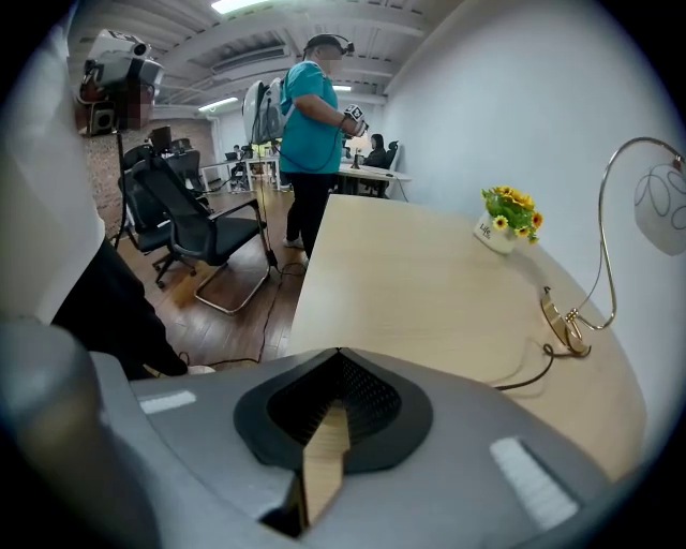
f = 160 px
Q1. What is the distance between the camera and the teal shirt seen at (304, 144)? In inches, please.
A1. It's about 26.2 inches away.

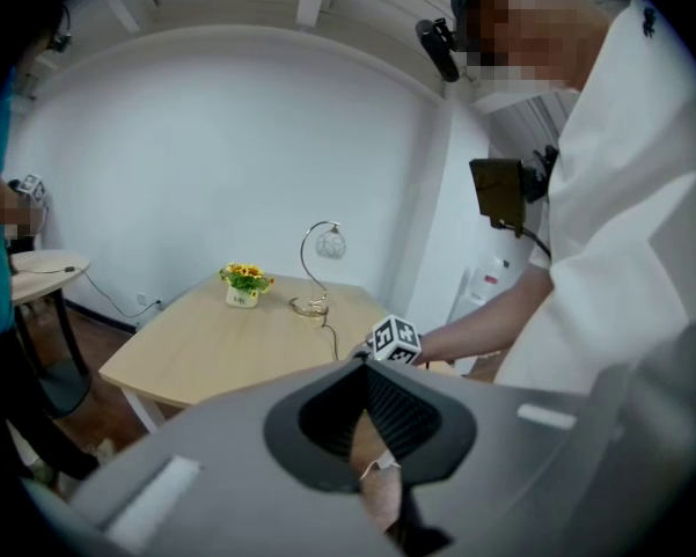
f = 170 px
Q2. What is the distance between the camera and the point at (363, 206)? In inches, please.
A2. It's about 45.8 inches away.

